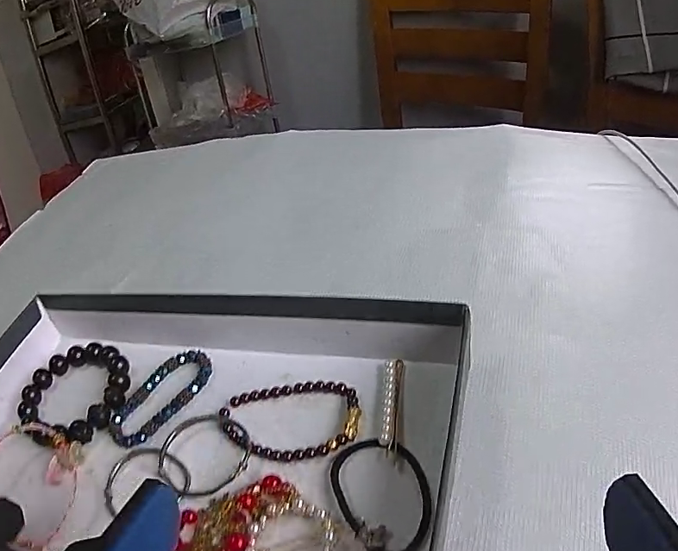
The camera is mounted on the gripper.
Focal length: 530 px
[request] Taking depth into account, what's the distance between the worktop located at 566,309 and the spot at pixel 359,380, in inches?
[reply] 5.2 inches
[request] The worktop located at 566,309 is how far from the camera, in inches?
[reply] 11.6 inches
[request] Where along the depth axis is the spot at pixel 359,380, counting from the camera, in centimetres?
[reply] 27.5 centimetres
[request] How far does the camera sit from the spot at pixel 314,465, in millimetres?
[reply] 235 millimetres
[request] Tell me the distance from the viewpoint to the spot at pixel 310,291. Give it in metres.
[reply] 0.353 metres
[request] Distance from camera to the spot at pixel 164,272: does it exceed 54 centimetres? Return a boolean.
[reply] False
